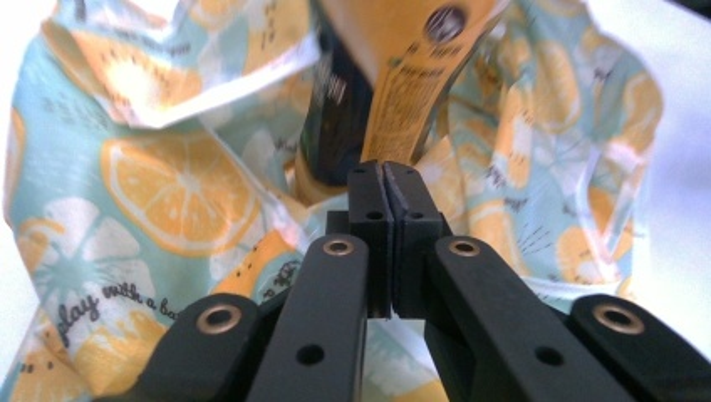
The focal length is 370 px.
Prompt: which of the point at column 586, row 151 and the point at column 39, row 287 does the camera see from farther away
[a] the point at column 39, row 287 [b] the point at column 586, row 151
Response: b

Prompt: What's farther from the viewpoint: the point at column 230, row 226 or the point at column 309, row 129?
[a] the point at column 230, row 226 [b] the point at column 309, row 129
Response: b

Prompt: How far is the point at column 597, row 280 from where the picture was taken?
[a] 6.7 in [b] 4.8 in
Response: a

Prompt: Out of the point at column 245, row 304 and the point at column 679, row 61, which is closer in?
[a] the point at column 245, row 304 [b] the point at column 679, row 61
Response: a

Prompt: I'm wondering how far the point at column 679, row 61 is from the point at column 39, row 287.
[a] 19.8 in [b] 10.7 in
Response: a

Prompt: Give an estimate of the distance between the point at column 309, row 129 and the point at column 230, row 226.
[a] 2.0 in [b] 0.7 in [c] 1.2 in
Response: a

